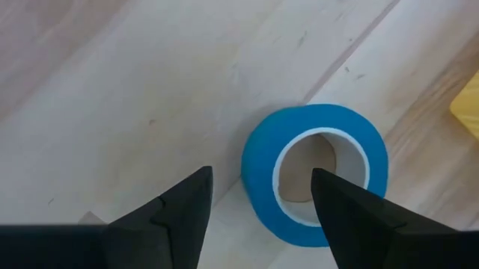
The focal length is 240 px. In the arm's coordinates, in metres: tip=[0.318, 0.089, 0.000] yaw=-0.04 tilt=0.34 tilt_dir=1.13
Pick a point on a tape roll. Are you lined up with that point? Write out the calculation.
Tape roll: pixel (293, 123)
Going straight down, the gripper lands at: (263, 177)
Gap right in the picture ≈ 0.009 m
Gap up in the picture ≈ 0.023 m
Picture right, in the arm's axes = (cos(yaw), sin(yaw)) = (cos(-0.04), sin(-0.04)) = (0.999, -0.040)
Picture up, in the arm's axes = (-sin(yaw), cos(yaw)) = (0.040, 0.999)
Move = gap right * picture right + gap up * picture up = 0.009 * (0.999, -0.040) + 0.023 * (0.040, 0.999) = (0.010, 0.023) m
Goal = tip + move = (0.318, 0.089) + (0.010, 0.023) = (0.328, 0.112) m
Distance to move = sqrt(0.010^2 + 0.023^2) = 0.025 m
Lined up (within 0.02 m)? 0.025 >= 0.02, so no
